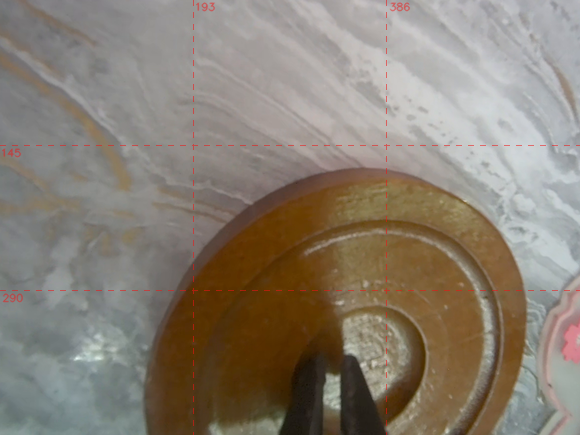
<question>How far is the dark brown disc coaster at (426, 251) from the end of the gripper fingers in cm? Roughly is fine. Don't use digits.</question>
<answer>four centimetres</answer>
